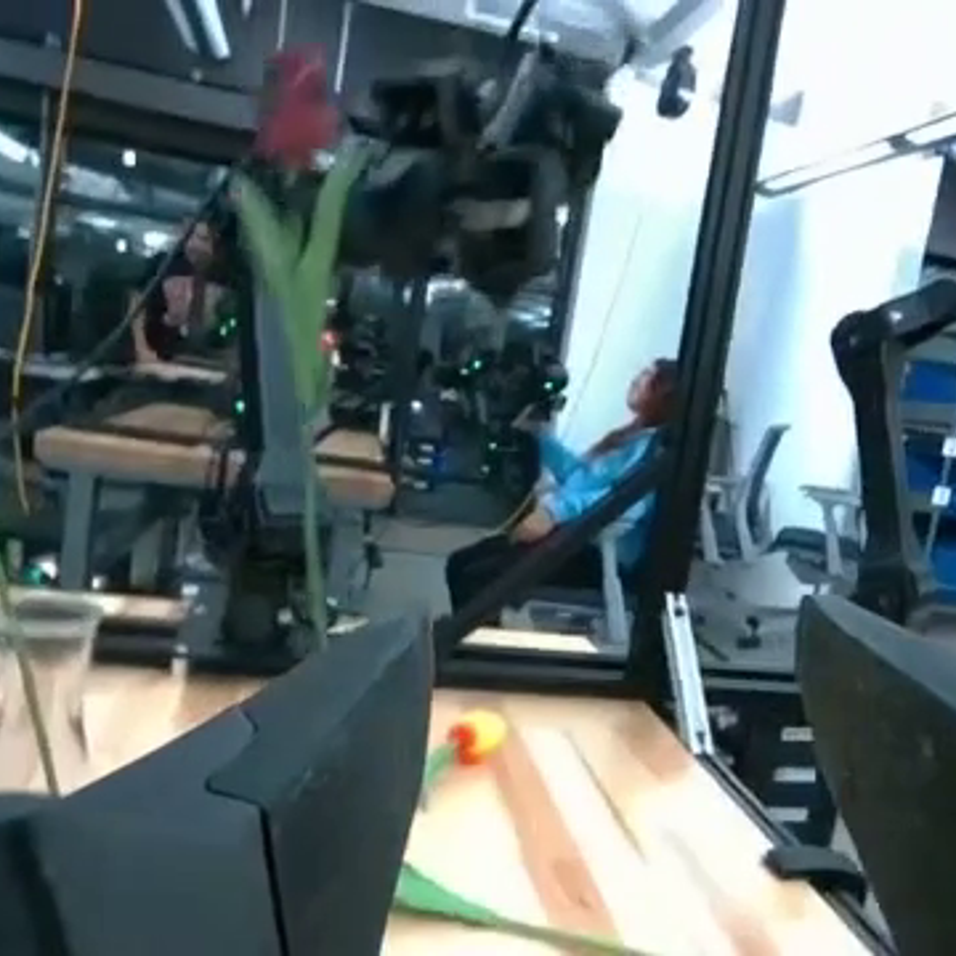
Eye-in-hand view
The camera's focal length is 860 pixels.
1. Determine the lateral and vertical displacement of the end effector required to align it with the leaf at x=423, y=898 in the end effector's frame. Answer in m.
0.076 to the left; 0.308 down
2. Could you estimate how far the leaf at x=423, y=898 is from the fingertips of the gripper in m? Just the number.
0.409
